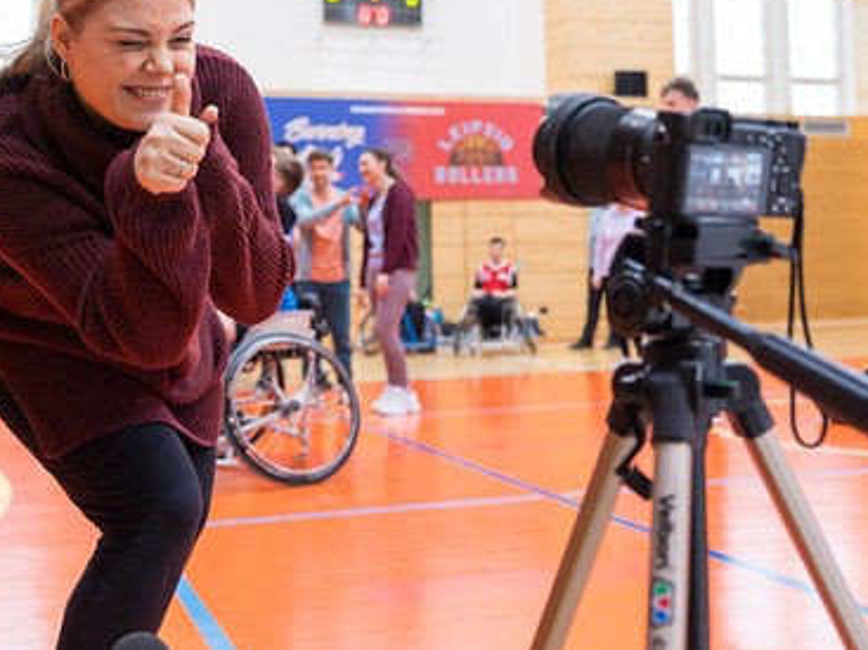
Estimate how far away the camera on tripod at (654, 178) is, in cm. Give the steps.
Opposite edges: (531, 153), (802, 198)
Real size: about 34.3 cm
Size in pixels = sqrt((802 - 531)^2 + (198 - 153)^2) = 275 px
Focal length: about 1180 px
Distance from the camera = focal length * real size / size in pixels = 1180 * 34.3 / 275 = 147.2 cm
